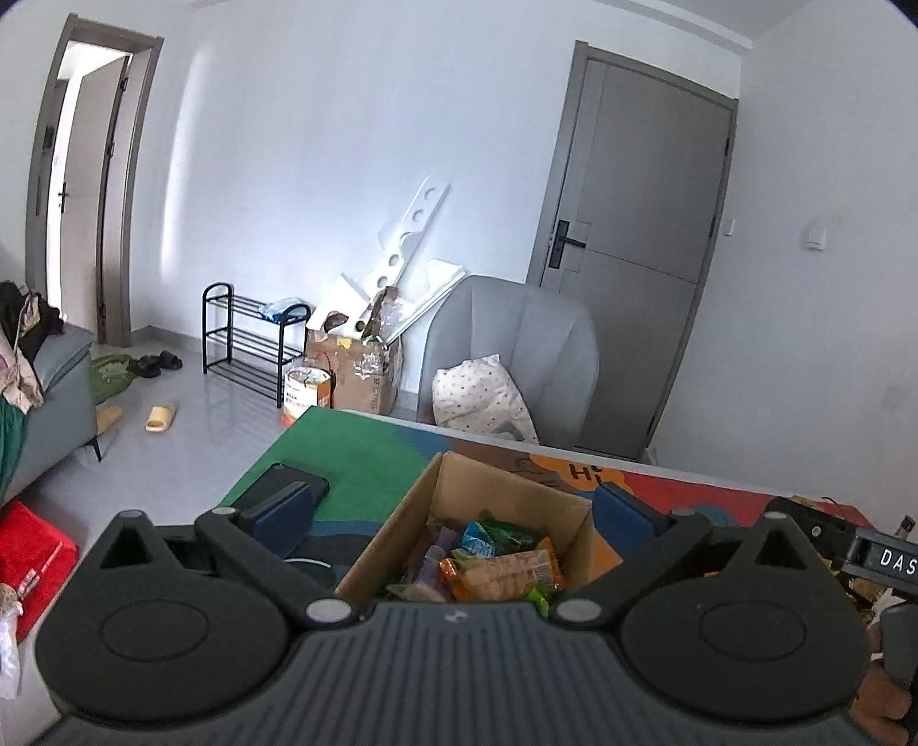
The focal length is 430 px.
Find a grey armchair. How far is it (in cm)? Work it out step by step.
Location: (543, 338)
Endpoints: (426, 343), (597, 376)
Apparent span = √((597 - 426)² + (376 - 343)²) = 174 px
Actual span ≈ 46.3 cm
Depth = focal length × actual span / apparent span = 430 × 46.3 / 174 = 114.4 cm
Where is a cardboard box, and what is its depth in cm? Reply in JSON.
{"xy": [454, 488], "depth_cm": 41.1}
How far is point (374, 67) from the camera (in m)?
1.685
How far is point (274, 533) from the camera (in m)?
0.110
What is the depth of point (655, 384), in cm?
206.9
